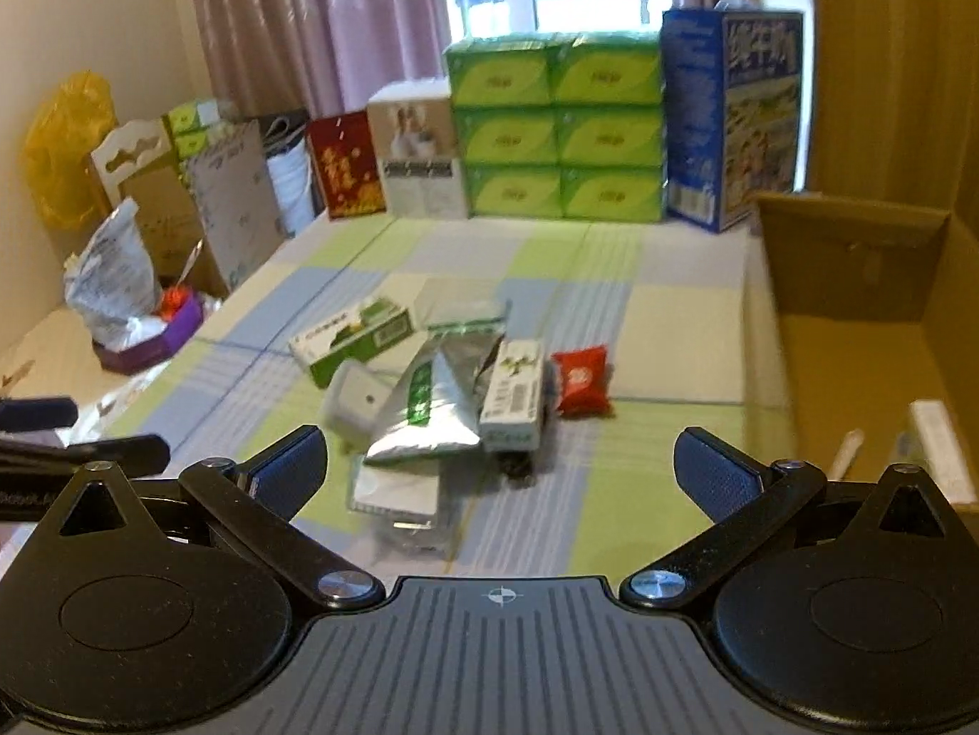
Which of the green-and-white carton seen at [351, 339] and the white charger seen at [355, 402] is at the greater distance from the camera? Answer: the green-and-white carton
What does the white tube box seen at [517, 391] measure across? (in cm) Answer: around 4.5 centimetres
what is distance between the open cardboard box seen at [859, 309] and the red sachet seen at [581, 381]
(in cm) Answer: around 29.8 centimetres
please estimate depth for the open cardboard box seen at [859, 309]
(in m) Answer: around 0.446 metres
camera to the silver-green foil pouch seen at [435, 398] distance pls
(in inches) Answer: around 15.2 inches
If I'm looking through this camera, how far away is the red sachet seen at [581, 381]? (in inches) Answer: around 16.7 inches
